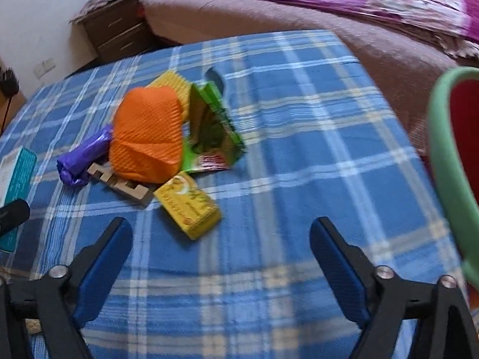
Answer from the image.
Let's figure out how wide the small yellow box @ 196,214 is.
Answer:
1.0 in.
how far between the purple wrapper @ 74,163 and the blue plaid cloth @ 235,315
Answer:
7.1 in.
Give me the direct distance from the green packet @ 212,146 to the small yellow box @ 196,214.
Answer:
2.6 in.
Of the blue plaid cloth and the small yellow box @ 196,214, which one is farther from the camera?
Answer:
The small yellow box.
